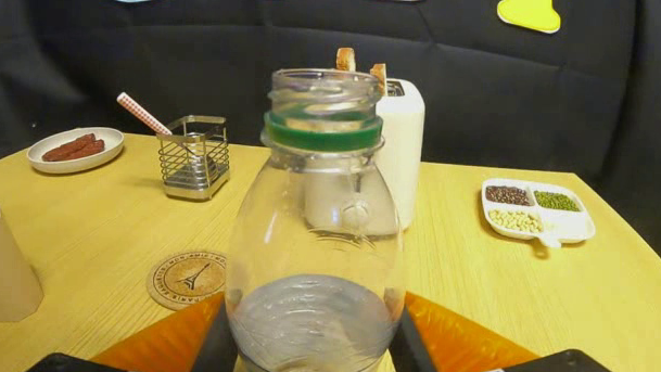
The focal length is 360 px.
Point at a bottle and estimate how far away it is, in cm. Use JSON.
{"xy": [314, 278], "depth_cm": 9.3}
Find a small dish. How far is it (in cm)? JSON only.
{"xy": [53, 167], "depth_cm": 51.0}
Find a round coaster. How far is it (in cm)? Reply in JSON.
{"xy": [189, 276], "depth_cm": 29.5}
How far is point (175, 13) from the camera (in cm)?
67.3
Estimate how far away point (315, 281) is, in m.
0.093
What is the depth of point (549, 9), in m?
0.562
